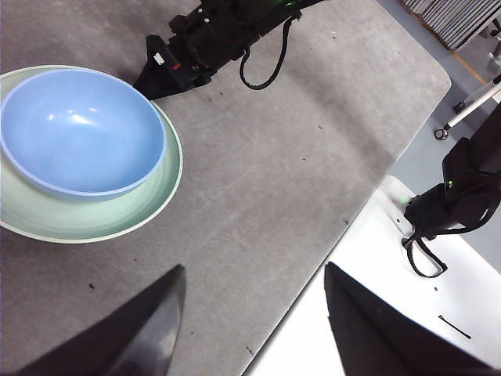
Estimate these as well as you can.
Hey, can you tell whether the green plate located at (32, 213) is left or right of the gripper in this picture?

left

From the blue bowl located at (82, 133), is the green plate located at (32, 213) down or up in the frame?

down

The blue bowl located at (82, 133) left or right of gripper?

left

